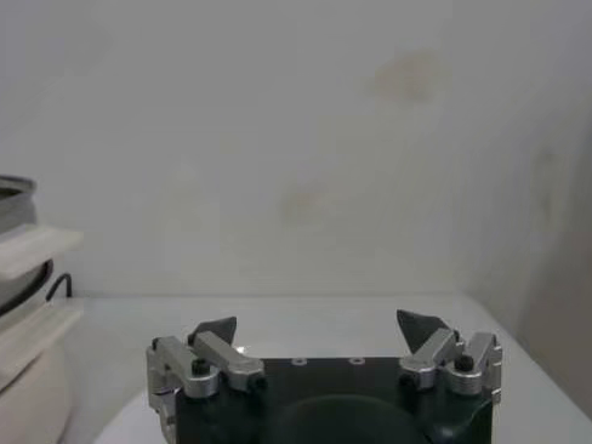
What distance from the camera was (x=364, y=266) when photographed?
24.12 inches

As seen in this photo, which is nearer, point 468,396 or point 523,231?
point 468,396

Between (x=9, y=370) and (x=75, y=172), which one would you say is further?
(x=75, y=172)

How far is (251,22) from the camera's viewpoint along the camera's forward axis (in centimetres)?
52.1

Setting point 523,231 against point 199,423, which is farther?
point 523,231

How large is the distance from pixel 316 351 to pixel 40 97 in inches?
19.49

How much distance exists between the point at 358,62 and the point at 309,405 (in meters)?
0.495

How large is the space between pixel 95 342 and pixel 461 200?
538 mm

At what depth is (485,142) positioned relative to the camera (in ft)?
1.855

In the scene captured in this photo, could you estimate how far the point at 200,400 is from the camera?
0.450 feet

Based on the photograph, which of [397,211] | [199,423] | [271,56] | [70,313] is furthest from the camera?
[397,211]

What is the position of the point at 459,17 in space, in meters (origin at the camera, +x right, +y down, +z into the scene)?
(0.213, -0.267, 0.521)

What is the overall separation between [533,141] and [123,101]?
57.6 cm

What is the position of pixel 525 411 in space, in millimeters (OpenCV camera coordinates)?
(224, 185, 379)

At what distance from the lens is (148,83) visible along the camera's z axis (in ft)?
1.767

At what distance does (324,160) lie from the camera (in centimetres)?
57.0

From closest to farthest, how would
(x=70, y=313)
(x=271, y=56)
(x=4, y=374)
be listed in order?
1. (x=4, y=374)
2. (x=70, y=313)
3. (x=271, y=56)

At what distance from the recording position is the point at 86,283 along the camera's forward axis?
61.3 cm

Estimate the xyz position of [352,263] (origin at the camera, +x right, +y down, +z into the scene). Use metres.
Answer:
(0.086, 0.064, 0.612)

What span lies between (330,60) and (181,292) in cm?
40.4

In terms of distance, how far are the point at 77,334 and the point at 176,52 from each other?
0.391 meters

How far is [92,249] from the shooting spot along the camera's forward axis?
599 mm

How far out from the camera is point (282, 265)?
61.0 centimetres
